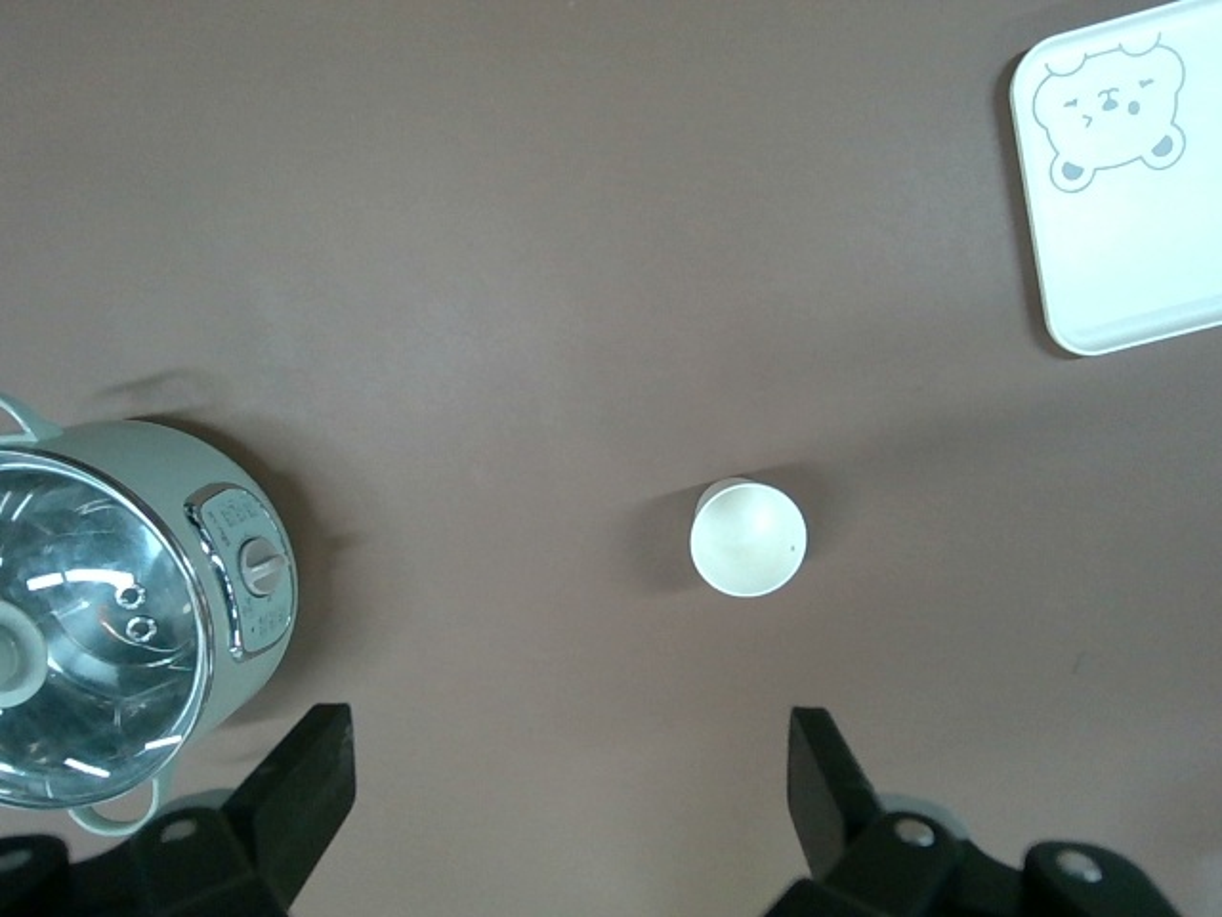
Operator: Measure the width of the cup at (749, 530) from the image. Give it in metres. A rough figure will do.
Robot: 0.08
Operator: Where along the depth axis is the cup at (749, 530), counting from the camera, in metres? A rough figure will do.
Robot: 0.50
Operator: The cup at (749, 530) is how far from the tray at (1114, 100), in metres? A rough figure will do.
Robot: 0.39
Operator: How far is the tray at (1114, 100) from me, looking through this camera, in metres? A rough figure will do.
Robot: 0.51
